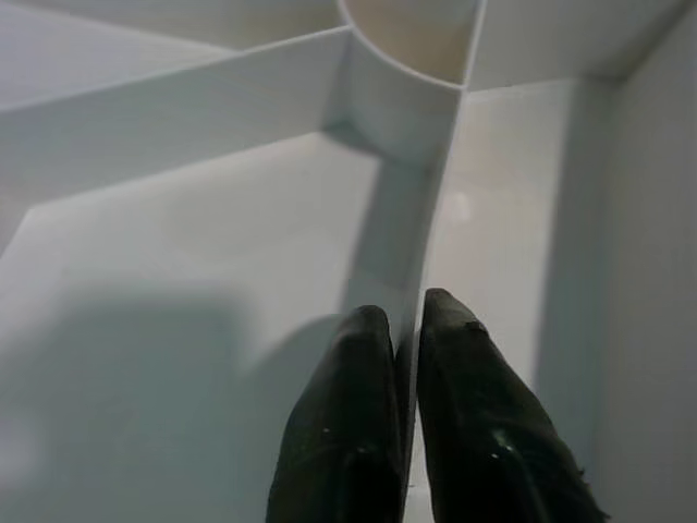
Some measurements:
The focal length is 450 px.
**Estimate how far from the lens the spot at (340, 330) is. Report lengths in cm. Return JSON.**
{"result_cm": 8.4}

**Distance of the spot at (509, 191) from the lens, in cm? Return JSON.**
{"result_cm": 15.5}

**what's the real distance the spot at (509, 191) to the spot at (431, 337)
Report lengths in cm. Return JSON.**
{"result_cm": 9.4}

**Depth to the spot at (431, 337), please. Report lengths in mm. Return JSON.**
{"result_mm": 79}

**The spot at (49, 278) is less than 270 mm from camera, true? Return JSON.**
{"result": true}

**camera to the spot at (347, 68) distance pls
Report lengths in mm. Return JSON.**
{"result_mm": 136}

